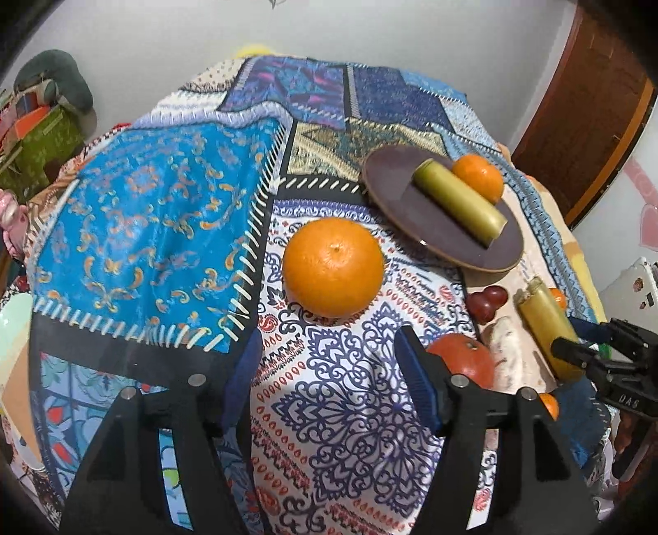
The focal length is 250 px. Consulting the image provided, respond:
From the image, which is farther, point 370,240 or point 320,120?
point 320,120

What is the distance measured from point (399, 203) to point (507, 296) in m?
0.130

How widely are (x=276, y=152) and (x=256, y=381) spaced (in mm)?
212

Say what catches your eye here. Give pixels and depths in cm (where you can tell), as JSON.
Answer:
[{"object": "patterned quilt", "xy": [156, 214], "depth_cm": 15.7}, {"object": "wooden door", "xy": [584, 103]}, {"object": "red fruit", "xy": [463, 358], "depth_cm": 11.7}, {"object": "big loose orange", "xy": [333, 272], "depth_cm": 13.6}, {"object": "brown plate", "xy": [395, 194], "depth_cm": 22.8}, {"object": "yellow-green stick", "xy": [459, 202], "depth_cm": 21.5}]

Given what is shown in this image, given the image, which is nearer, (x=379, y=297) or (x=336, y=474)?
(x=336, y=474)

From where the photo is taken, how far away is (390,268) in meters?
0.188

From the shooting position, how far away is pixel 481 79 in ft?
3.604

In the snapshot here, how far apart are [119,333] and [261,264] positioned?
120 mm

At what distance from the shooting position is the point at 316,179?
0.230 meters

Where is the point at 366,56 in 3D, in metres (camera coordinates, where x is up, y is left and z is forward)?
(1.066, -0.189, 0.952)

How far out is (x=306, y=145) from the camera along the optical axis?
0.875ft

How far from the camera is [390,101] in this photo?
1.275 feet

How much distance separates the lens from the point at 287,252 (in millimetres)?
146

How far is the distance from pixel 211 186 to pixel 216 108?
17.7cm

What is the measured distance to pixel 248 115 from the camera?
26.6 centimetres

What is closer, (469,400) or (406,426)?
(469,400)

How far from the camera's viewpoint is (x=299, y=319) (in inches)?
6.29

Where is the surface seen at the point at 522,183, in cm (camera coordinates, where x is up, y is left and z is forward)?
(14.1, -33.3, 32.5)
